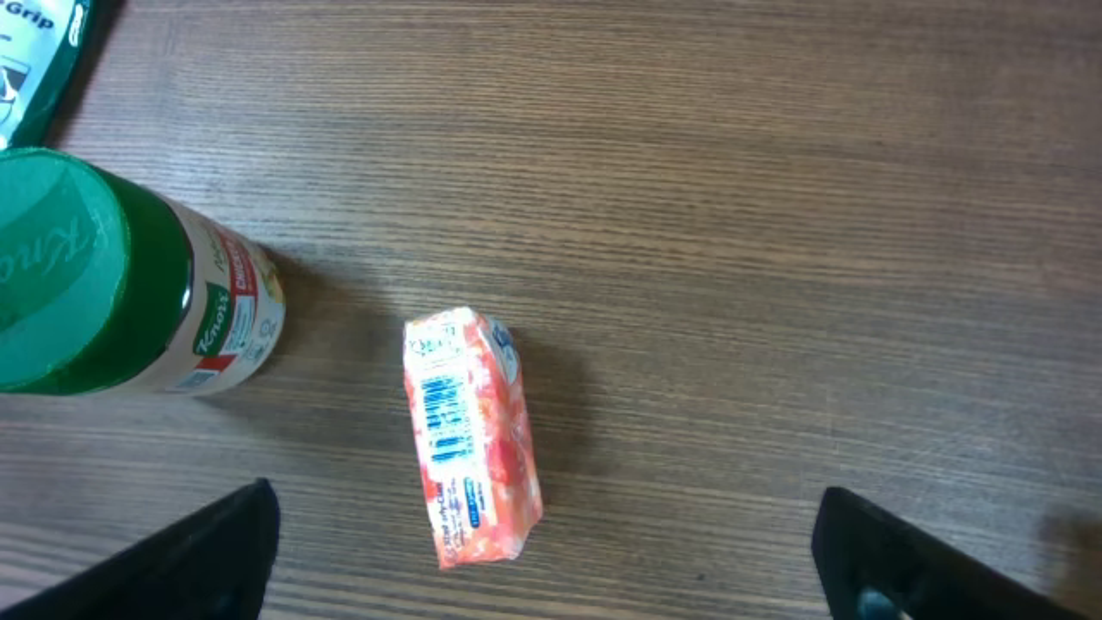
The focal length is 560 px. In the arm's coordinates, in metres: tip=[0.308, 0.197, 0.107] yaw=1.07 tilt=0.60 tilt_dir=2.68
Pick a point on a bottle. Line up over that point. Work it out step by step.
Bottle: at (143, 307)
Spot straight below the gripper: (555, 455)
Gap right in the image ≈ -0.109 m
Gap up in the image ≈ 0.044 m
Image right, in the arm's axes = (cos(yaw), sin(yaw)) = (cos(1.07), sin(1.07)) = (0.480, 0.877)
Image up, in the arm's axes = (-sin(yaw), cos(yaw)) = (-0.877, 0.480)
Move = gap right × image right + gap up × image up = -0.109 × (0.480, 0.877) + 0.044 × (-0.877, 0.480) = (-0.091, -0.074) m
Goal = tip + move = (0.308, 0.197) + (-0.091, -0.074) = (0.217, 0.123) m
Length of the move = √((-0.091)² + (-0.074)²) = 0.117 m
Lined up before the move (within 0.02 m)? 0.117 ≥ 0.02, so no
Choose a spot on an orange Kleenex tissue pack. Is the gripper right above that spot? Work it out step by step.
Orange Kleenex tissue pack: at (465, 386)
Spot straight below the gripper: (555, 455)
Gap right in the image ≈ -0.025 m
Gap up in the image ≈ 0.024 m
Image right, in the arm's axes = (cos(yaw), sin(yaw)) = (cos(1.07), sin(1.07)) = (0.480, 0.877)
Image up, in the arm's axes = (-sin(yaw), cos(yaw)) = (-0.877, 0.480)
Move = gap right × image right + gap up × image up = -0.025 × (0.480, 0.877) + 0.024 × (-0.877, 0.480) = (-0.033, -0.010) m
Goal = tip + move = (0.308, 0.197) + (-0.033, -0.010) = (0.275, 0.187) m
Length of the move = √((-0.033)² + (-0.010)²) = 0.034 m
Lined up (within 0.02 m)? 0.034 ≥ 0.02, so no
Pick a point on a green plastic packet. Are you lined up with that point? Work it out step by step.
Green plastic packet: at (28, 49)
Spot straight below the gripper: (555, 455)
Gap right in the image ≈ -0.221 m
Gap up in the image ≈ 0.165 m
Image right, in the arm's axes = (cos(yaw), sin(yaw)) = (cos(1.07), sin(1.07)) = (0.480, 0.877)
Image up, in the arm's axes = (-sin(yaw), cos(yaw)) = (-0.877, 0.480)
Move = gap right × image right + gap up × image up = -0.221 × (0.480, 0.877) + 0.165 × (-0.877, 0.480) = (-0.251, -0.115) m
Goal = tip + move = (0.308, 0.197) + (-0.251, -0.115) = (0.057, 0.082) m
Length of the move = √((-0.251)² + (-0.115)²) = 0.276 m
Lined up (within 0.02 m)? 0.276 ≥ 0.02, so no
